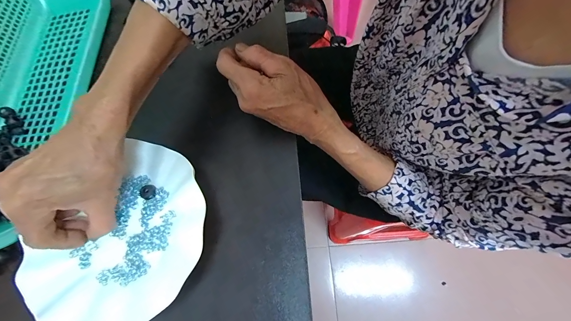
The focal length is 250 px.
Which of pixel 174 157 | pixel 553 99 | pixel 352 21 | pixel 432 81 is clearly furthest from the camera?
pixel 352 21

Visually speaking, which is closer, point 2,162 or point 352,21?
point 2,162

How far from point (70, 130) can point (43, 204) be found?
0.205 ft

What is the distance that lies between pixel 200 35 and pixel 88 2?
0.759 feet

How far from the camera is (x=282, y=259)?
0.25m

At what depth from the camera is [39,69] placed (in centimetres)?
33.6

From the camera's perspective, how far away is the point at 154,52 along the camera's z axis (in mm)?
221

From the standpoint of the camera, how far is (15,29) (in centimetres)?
33.6

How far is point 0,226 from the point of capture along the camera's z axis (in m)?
0.25

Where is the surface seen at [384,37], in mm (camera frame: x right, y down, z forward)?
(124, -154, 308)

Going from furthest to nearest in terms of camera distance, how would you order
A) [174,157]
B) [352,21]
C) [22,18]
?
[352,21]
[22,18]
[174,157]

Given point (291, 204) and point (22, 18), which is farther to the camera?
point (22, 18)

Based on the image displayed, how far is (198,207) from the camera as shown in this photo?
25.3 centimetres

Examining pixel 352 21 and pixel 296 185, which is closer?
pixel 296 185

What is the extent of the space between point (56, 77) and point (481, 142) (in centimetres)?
48.4

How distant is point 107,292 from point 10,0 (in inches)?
16.17

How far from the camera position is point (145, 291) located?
241mm

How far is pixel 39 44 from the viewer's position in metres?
0.35

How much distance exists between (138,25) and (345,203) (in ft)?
1.36

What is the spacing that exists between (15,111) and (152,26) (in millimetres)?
262

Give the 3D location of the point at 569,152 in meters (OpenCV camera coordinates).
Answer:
(0.174, -0.005, 0.151)

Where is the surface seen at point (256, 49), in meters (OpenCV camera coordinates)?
(-0.029, -0.112, 0.248)

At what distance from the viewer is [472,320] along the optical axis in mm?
1196
